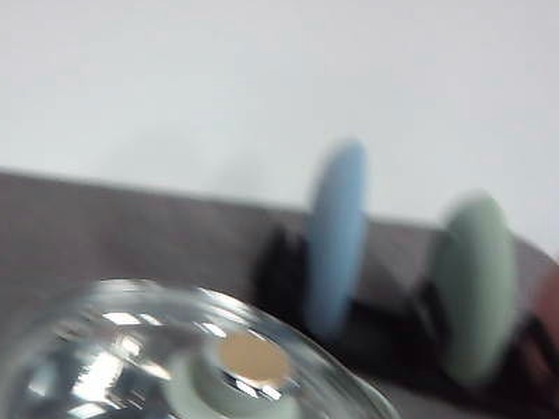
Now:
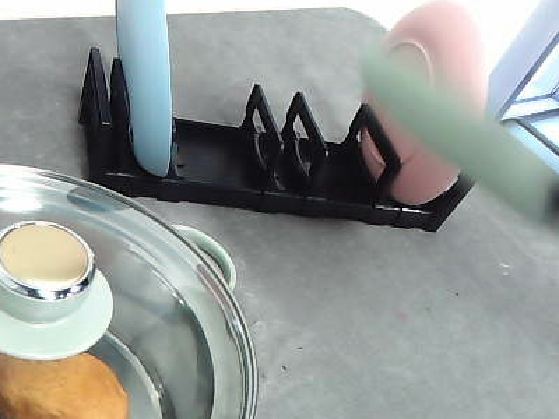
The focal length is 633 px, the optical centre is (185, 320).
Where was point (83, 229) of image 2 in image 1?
hidden
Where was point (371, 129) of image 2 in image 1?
[539, 341]
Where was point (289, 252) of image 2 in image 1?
out of view
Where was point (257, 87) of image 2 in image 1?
[425, 281]
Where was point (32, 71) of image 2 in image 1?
[222, 238]
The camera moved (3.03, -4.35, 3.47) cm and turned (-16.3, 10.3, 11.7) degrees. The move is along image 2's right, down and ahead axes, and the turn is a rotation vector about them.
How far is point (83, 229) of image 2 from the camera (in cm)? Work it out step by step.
Same point in image 1: hidden, so can't triangulate
Depth by eye ~ 39.4 cm
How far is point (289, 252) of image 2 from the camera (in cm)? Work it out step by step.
Same point in image 1: out of view, so can't triangulate
Depth by eye ~ 64.3 cm
